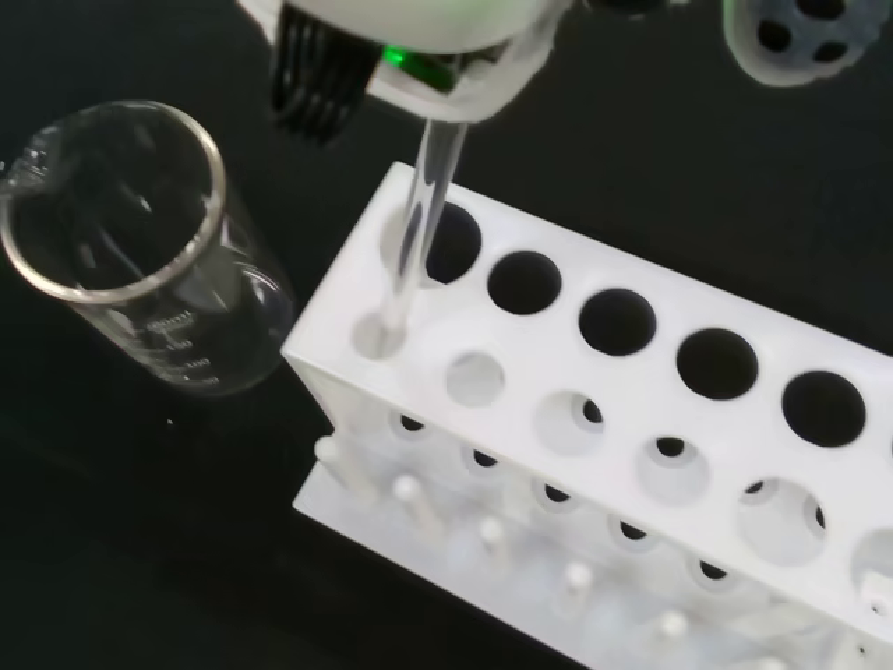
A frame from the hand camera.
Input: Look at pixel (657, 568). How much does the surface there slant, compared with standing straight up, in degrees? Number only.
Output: 87
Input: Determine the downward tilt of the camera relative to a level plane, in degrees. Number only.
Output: 67
